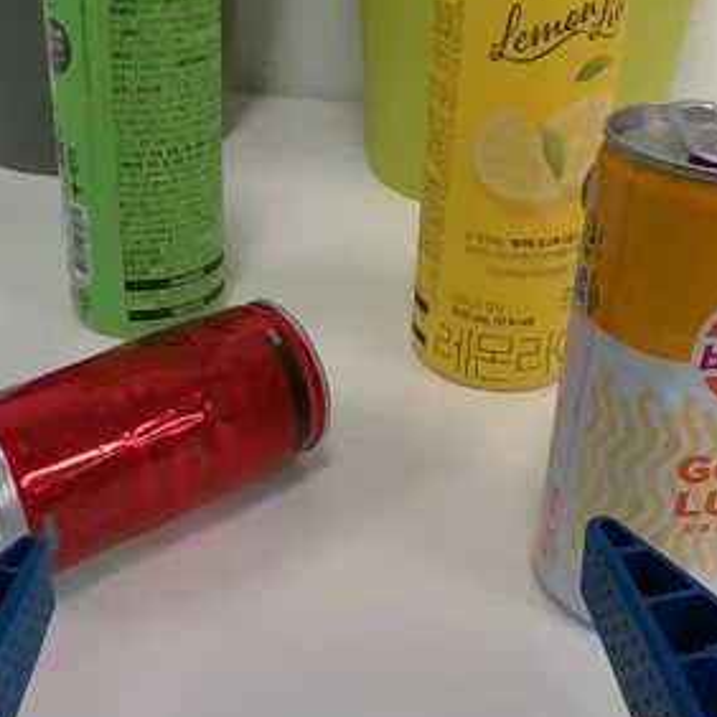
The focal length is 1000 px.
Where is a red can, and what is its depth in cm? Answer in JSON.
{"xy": [143, 430], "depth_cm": 27.1}
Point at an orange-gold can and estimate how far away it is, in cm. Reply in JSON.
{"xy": [692, 364], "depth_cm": 22.1}
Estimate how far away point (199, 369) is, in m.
0.29
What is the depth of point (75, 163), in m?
0.37
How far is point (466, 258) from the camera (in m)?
0.35
